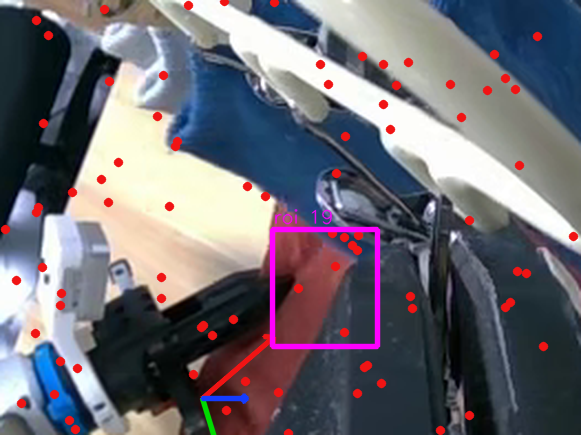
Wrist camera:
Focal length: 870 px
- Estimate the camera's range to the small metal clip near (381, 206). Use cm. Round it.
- approx. 14 centimeters
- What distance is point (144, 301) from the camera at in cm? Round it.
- approx. 47 centimeters
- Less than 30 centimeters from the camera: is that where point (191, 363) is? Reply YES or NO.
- NO
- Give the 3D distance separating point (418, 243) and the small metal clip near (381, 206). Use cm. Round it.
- approx. 4 centimeters
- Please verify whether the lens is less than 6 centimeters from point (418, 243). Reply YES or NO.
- NO
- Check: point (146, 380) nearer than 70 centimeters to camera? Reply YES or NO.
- YES
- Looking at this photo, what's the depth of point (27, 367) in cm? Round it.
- approx. 46 centimeters
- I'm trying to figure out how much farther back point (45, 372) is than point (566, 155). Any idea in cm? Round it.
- approx. 37 centimeters
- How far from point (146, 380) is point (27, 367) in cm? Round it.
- approx. 6 centimeters
